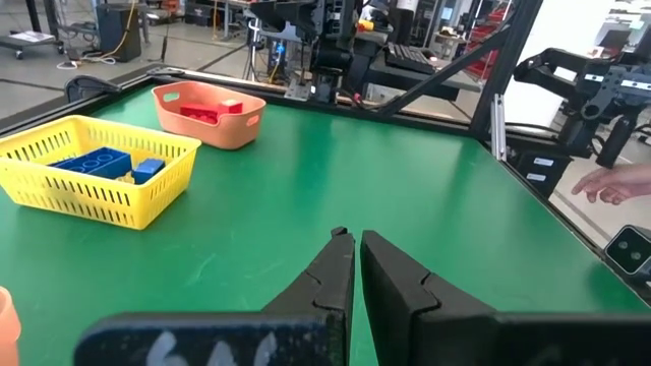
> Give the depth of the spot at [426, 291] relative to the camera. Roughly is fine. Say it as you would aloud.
seven centimetres
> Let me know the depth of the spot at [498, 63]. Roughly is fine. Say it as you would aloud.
seventy-one centimetres
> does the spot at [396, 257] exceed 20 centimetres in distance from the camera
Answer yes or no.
no
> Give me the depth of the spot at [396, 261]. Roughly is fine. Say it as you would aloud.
eight centimetres
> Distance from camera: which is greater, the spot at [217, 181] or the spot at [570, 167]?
the spot at [570, 167]
